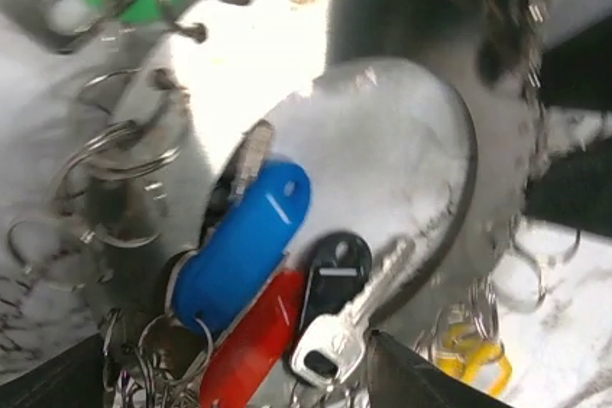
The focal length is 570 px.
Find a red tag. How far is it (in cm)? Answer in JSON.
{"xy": [259, 342], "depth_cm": 15.1}
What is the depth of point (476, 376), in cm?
23.1
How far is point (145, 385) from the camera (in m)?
0.145
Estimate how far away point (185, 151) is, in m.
0.125
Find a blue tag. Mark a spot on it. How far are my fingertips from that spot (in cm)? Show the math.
Where the fingertips would meet: pixel (237, 344), depth ~ 14.9 cm
Blue tag: pixel (217, 284), depth ~ 14.0 cm
Ahead = object depth - fingertip depth = 14.0 - 14.9 = -0.9 cm
Right of the fingertips ~ -0.4 cm
Down from the fingertips ~ -1.6 cm
Total distance = sqrt(ahead**2 + right**2 + down**2) = sqrt((-0.9)**2 + (-0.4)**2 + (-1.6)**2) = 1.9 cm
